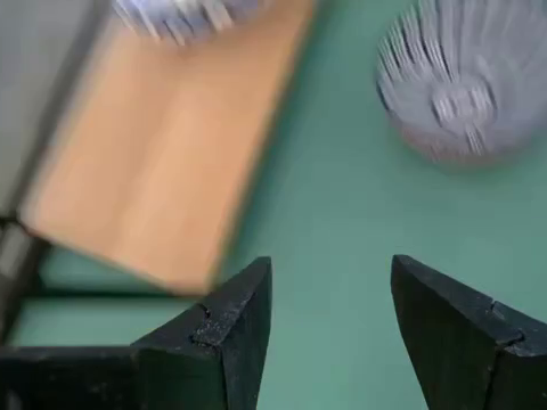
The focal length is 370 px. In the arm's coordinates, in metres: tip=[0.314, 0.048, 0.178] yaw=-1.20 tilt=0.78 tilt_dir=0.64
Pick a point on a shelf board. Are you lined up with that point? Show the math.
Shelf board: pixel (158, 149)
Where the gripper would land if lowered vertically: (377, 326)
Gap right in the image ≈ -0.164 m
Gap up in the image ≈ 0.142 m
Image right, in the arm's axes = (cos(yaw), sin(yaw)) = (cos(-1.20), sin(-1.20)) = (0.362, -0.932)
Image up, in the arm's axes = (-sin(yaw), cos(yaw)) = (0.932, 0.362)
Move = gap right · image right + gap up · image up = -0.164 · (0.362, -0.932) + 0.142 · (0.932, 0.362) = (0.073, 0.204) m
New position = tip + move = (0.314, 0.048) + (0.073, 0.204) = (0.387, 0.252) m
Length of the move = √(0.073² + 0.204²) = 0.217 m
Lined up (within 0.02 m)? 0.217 ≥ 0.02, so no
